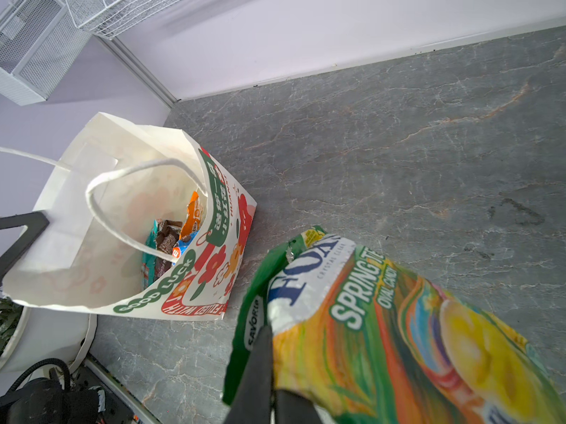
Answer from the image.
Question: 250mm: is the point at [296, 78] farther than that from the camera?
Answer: Yes

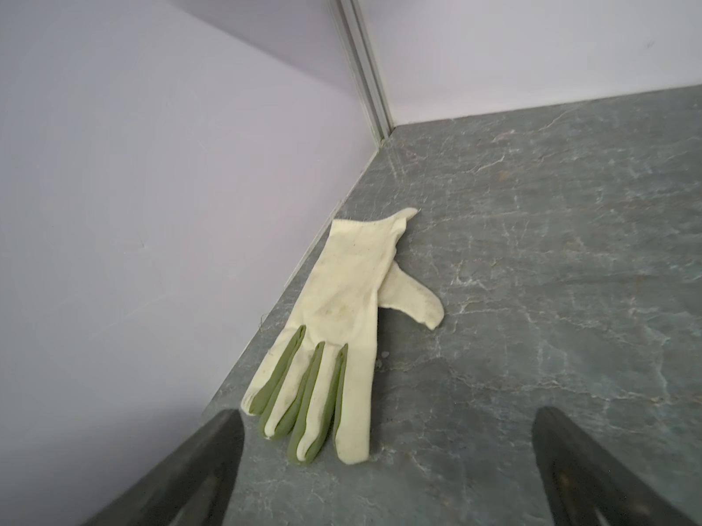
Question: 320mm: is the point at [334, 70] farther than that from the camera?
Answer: Yes

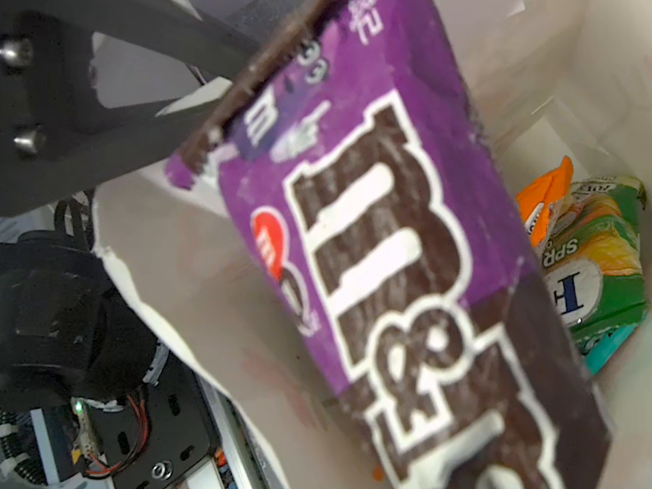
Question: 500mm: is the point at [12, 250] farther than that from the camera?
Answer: No

